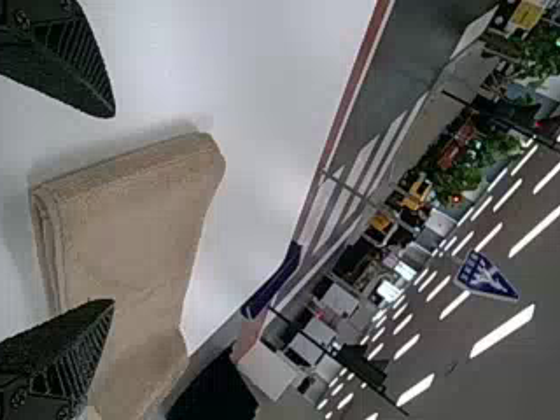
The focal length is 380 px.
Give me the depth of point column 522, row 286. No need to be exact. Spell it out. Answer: Eighteen feet
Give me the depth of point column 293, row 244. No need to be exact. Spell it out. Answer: Eight feet
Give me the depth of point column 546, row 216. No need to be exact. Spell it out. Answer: Twenty-one feet
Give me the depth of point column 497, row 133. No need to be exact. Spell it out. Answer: Thirty-four feet
